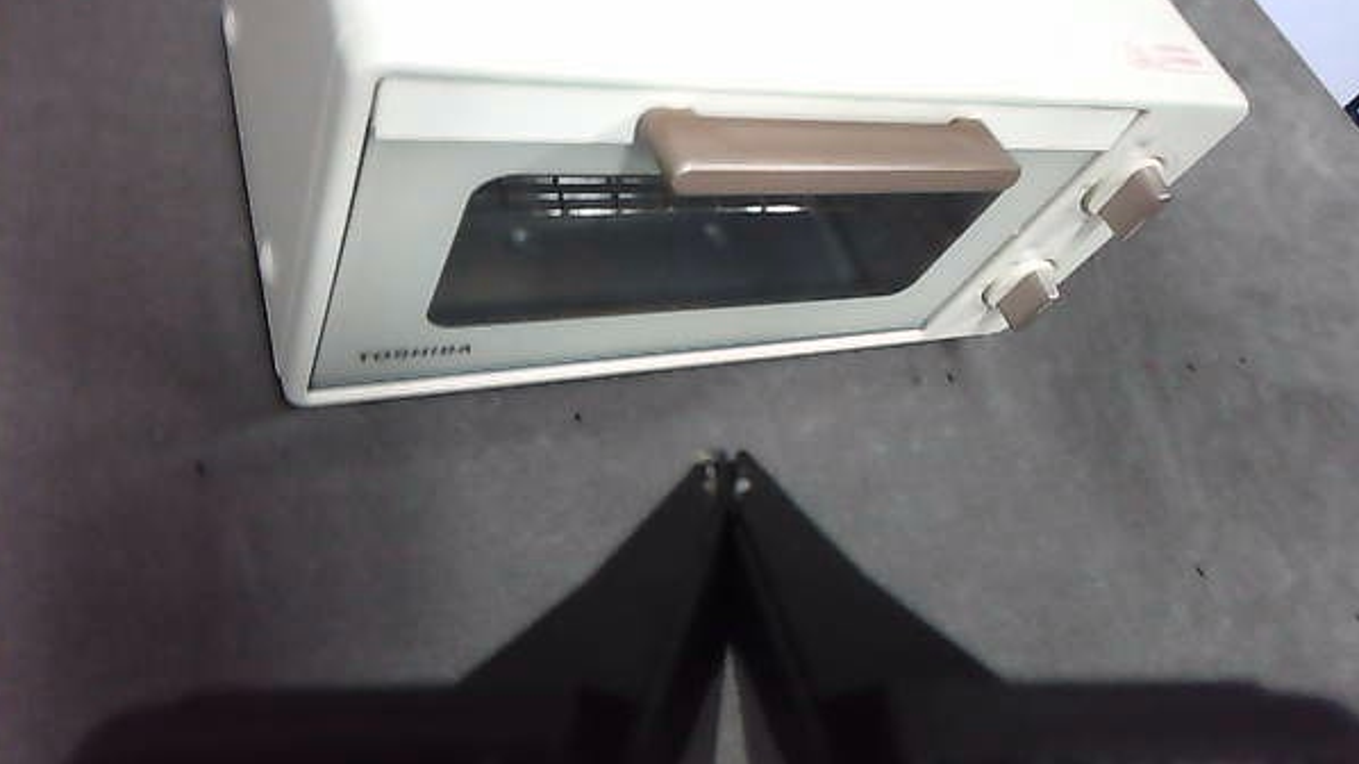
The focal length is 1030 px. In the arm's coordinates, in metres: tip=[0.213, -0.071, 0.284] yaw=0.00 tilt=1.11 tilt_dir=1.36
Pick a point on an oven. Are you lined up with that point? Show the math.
Oven: at (732, 71)
Spot straight below the gripper: below the image
Offset right in the image ≈ 0.029 m
Offset up in the image ≈ 0.185 m
Image right, in the arm's axes = (cos(yaw), sin(yaw)) = (cos(0.00), sin(0.00)) = (1.000, 0.000)
Image up, in the arm's axes = (-sin(yaw), cos(yaw)) = (0.000, 1.000)
Move = offset right × image right + offset up × image up = 0.029 × (1.000, 0.000) + 0.185 × (0.000, 1.000) = (0.029, 0.185) m
Goal = tip + move = (0.213, -0.071) + (0.029, 0.185) = (0.242, 0.114) m
Length of the move = √(0.029² + 0.185²) = 0.187 m
Lined up (within 0.02 m)? 0.187 ≥ 0.02, so no
